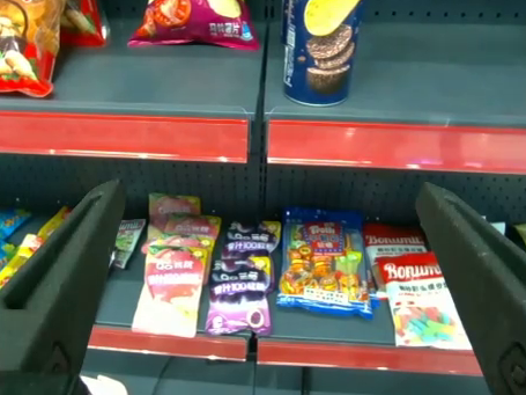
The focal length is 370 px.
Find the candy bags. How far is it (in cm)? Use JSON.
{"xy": [221, 285], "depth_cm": 68.5}
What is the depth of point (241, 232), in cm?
77.5
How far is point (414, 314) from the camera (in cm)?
63.7
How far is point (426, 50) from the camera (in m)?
0.468
